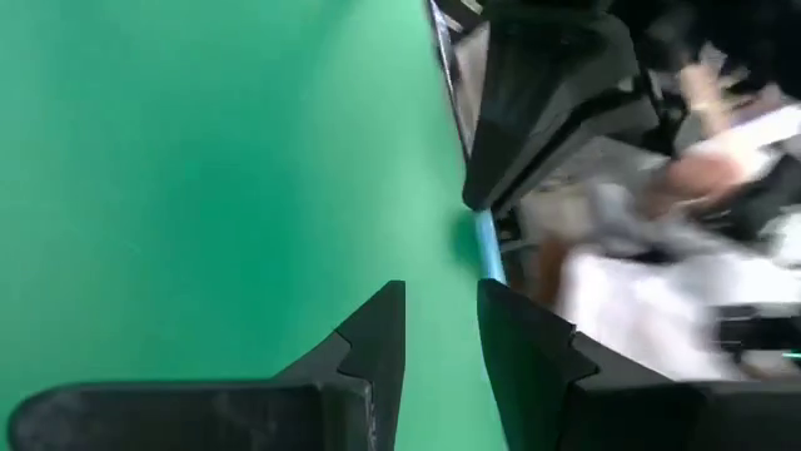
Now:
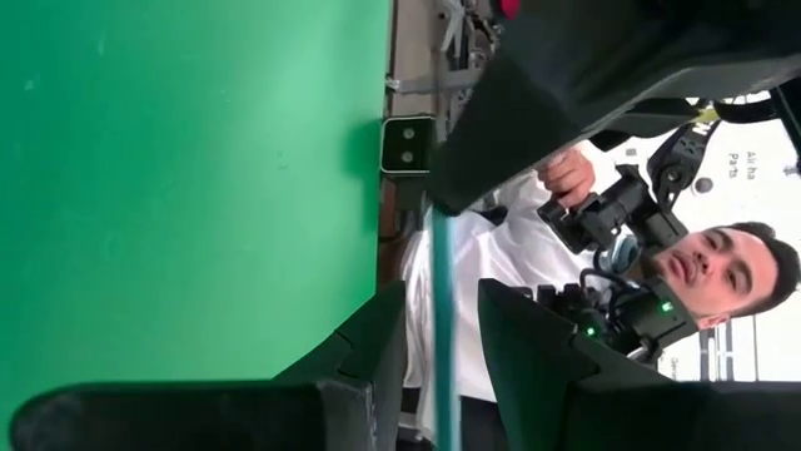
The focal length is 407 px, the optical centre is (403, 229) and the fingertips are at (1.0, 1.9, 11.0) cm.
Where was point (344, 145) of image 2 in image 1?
[447, 235]
